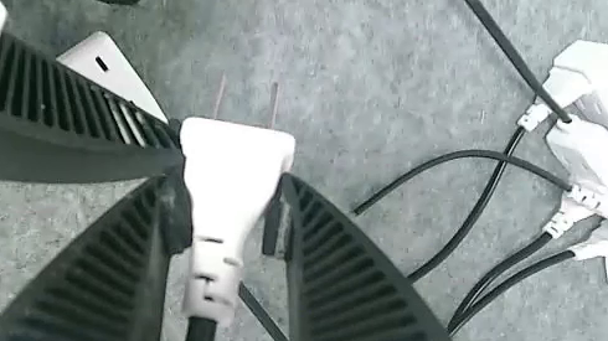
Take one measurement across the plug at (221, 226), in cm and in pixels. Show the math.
Real size ≈ 4.0 cm
Endpoints: (206, 317), (240, 124)
Size in the image = √((240 - 206)² + (317 - 124)²) = 196 px
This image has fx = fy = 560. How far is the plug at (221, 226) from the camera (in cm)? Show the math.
Distance = focal length × real size / size in the image = 560 × 4.0 / 196 = 11.4 cm
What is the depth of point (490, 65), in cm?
31.0
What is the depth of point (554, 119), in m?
0.327
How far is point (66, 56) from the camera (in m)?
0.220
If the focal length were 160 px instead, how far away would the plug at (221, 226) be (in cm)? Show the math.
Distance = focal length × real size / size in the image = 160 × 4.0 / 196 = 3.3 cm
